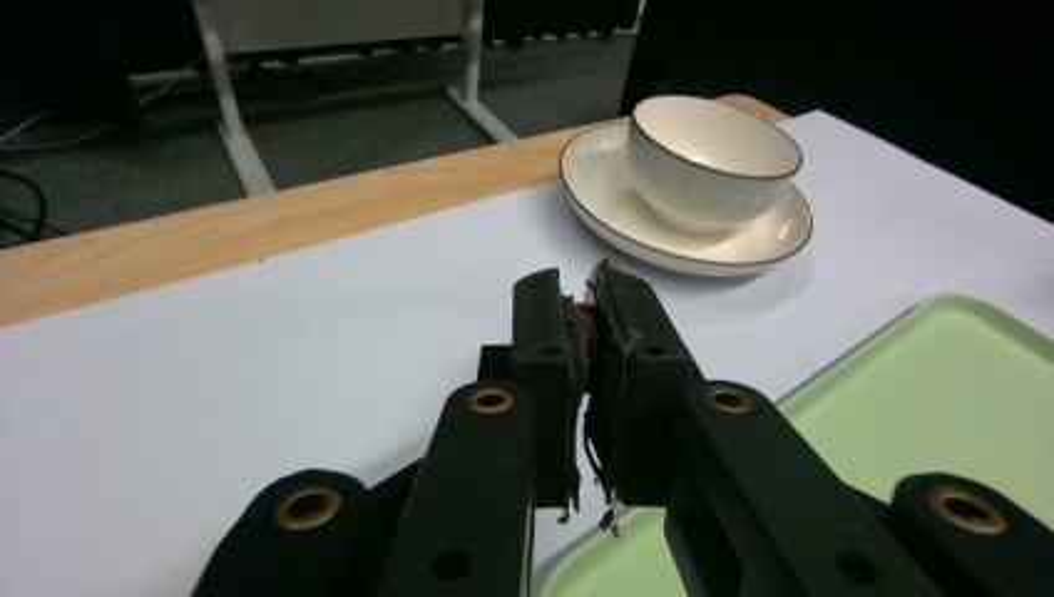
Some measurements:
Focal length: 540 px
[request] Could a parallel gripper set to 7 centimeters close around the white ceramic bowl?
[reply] no
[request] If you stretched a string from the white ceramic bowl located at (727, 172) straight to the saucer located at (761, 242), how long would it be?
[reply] 7.7 centimeters
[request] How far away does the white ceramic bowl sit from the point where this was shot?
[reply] 31.7 centimeters
